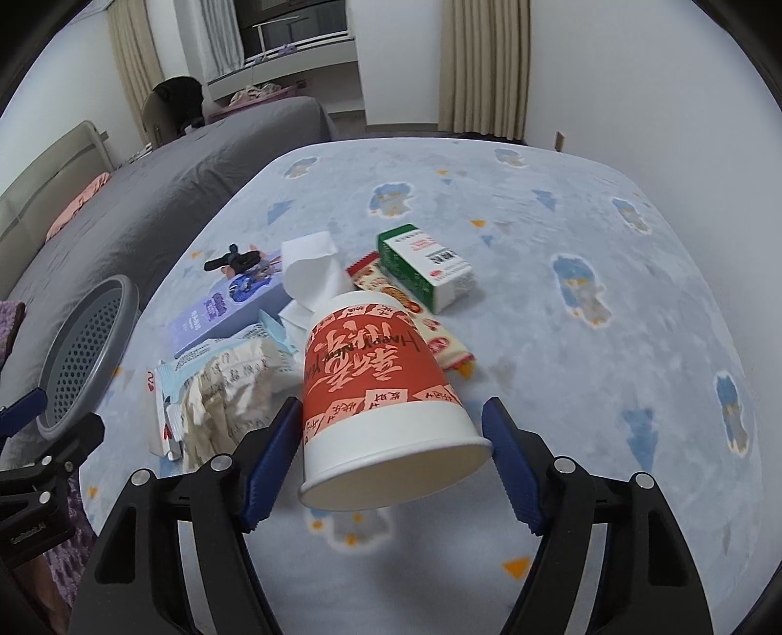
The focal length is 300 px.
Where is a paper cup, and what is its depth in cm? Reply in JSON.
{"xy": [389, 433], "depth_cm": 8.3}
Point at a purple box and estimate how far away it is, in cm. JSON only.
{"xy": [234, 301], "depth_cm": 21.0}
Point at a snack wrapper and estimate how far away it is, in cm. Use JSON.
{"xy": [452, 353], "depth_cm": 17.7}
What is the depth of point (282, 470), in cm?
8.6
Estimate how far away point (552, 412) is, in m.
0.171
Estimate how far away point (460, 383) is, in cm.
19.1
